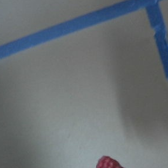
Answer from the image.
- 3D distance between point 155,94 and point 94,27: 68 millimetres
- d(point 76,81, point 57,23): 47 millimetres
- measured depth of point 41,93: 221 millimetres
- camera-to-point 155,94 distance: 200 millimetres
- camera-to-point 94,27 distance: 208 millimetres
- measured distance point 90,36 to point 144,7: 44 millimetres
